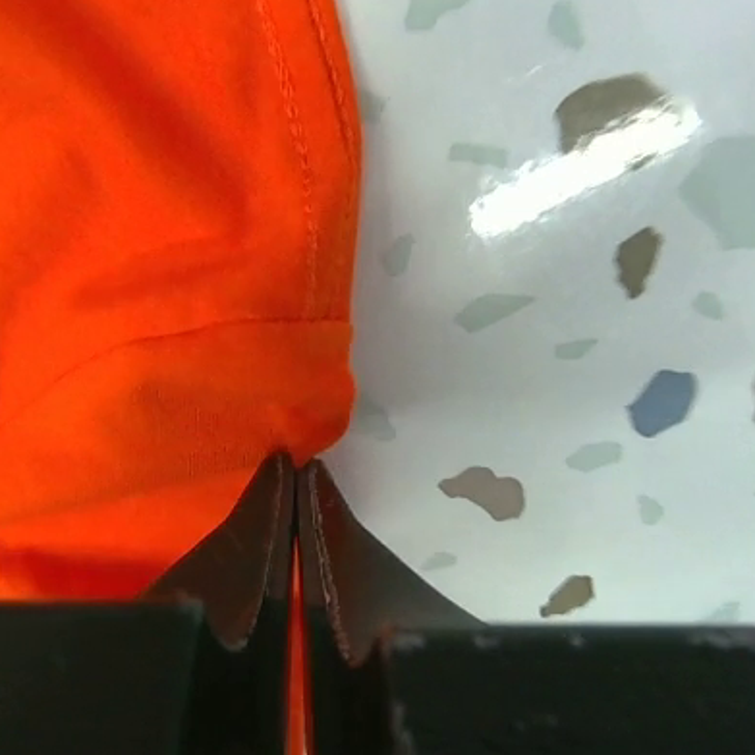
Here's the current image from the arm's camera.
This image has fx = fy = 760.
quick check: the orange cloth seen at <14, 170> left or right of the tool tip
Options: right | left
left
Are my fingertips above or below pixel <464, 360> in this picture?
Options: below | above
below
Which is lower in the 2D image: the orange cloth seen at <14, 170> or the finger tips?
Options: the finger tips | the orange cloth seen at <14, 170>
the finger tips
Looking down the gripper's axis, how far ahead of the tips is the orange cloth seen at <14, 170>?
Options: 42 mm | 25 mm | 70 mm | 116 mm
42 mm
